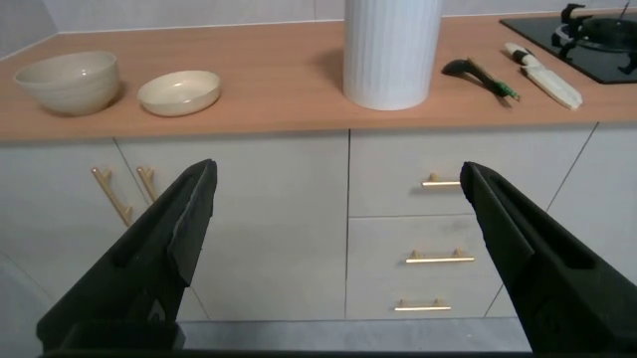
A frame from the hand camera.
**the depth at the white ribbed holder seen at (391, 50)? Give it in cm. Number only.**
43.3

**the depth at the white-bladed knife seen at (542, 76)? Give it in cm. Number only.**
54.9

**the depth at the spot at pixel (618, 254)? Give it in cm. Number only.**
72.9

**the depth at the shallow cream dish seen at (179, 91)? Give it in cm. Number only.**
56.2

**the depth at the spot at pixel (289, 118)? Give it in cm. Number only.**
48.3

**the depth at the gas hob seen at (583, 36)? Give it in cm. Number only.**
68.3

